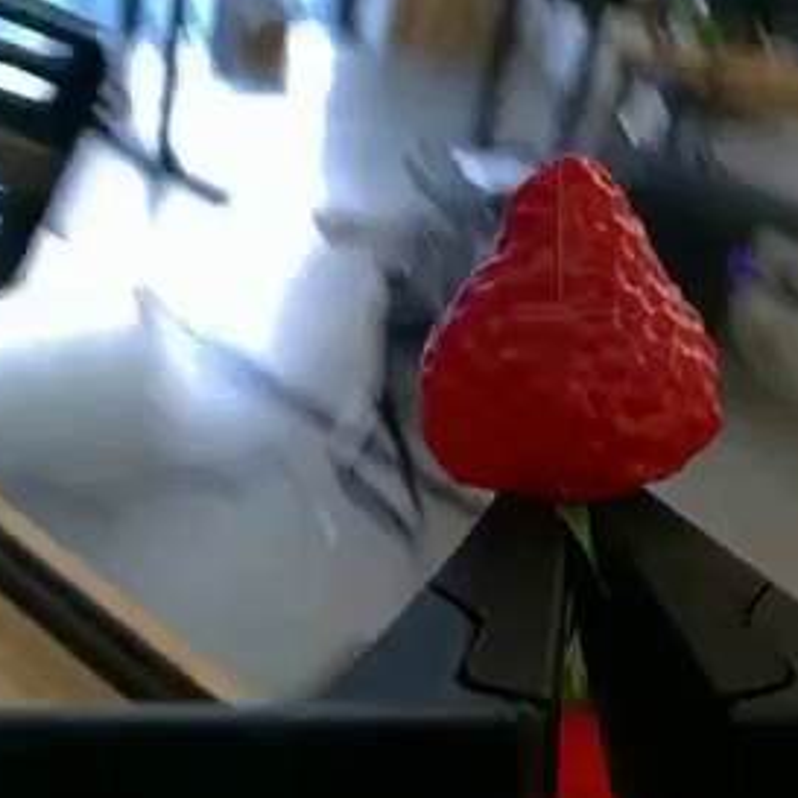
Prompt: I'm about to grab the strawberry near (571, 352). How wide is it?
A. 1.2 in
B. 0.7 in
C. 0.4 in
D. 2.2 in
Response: A

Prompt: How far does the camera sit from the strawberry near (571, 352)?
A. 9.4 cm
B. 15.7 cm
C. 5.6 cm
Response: A

